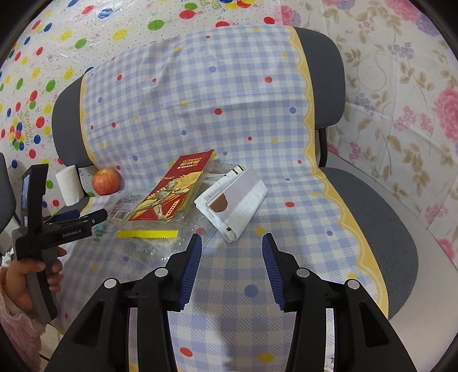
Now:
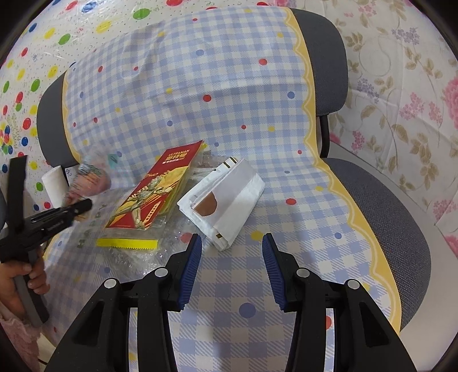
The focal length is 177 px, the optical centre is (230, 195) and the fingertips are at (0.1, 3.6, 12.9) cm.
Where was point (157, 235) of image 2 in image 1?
[176, 227]
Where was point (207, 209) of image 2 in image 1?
[220, 207]
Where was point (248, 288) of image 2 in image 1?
[252, 272]
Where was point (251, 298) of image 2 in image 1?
[254, 280]
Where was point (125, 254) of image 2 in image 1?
[147, 243]
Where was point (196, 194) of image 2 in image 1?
[210, 195]
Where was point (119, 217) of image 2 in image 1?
[141, 212]
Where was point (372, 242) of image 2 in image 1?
[360, 239]
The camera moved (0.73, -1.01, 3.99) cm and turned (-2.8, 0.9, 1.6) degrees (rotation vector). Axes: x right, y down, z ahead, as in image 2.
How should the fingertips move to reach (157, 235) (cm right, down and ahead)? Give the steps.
In image 1: (176, 227)
Lens distortion: too large to triangulate
Depth ≈ 15.9 cm
Right of the camera ≈ -7.2 cm
Down from the camera ≈ 3.9 cm
From the fingertips = (right, down, depth) - fingertips = (-7.2, 3.9, 15.9) - (0.1, 3.6, 12.9) = (-7.3, 0.3, 3.0) cm
Between the fingers? no
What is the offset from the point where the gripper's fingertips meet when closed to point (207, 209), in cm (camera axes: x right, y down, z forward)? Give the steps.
In image 1: (220, 207)
Lens distortion: small
With the camera's turn undone = (220, 207) rotated by (2.8, -0.9, -1.6) degrees = (217, 199)
Disparity in x = 217 - 207 = 10 px
Pixels from centre = 217 - 230 = -13 px
Depth = (focal length · move right - pixels from centre · move ahead) / disparity = (177 · 0.73 - (-13) · 3.99) / 10 = (129.21 - (-51.87)) / 10 = 181.08 / 10 = 18.1 cm
Right of the camera = (x - centre x) · depth / focal length = (207 - 230) · 18.1 / 177 = -2.4 cm
Down from the camera = (y - centre y) · depth / focal length = (209 - 195) · 18.1 / 177 = 1.4 cm
From the fingertips = (right, down, depth) - fingertips = (-2.4, 1.4, 18.1) - (0.1, 3.6, 12.9) = (-2.5, -2.2, 5.2) cm
Between the fingers? no
